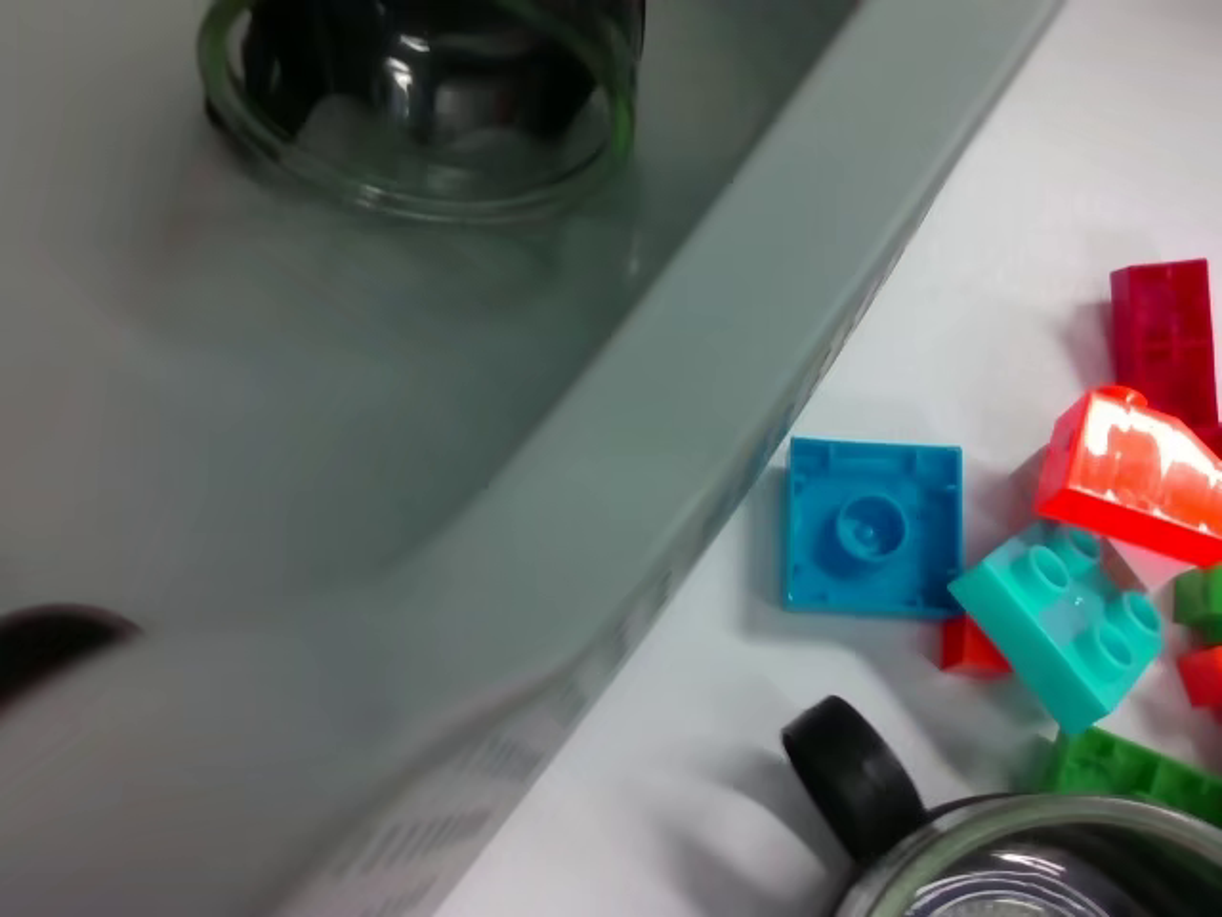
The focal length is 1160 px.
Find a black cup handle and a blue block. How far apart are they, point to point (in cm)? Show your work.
Black cup handle: pixel (854, 778), depth ≈ 18.1 cm
Blue block: pixel (875, 507), depth ≈ 21.8 cm
Gap across the image ≈ 4.2 cm
Depth gap = 21.8 - 18.1 = 3.7 cm
Straight-line distance = sqrt(gap across the image^2 + depth gap^2) = sqrt(4.2^2 + 3.7^2) = 5.6 cm
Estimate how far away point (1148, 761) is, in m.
0.204
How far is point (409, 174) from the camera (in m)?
0.235
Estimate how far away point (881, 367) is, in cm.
23.3
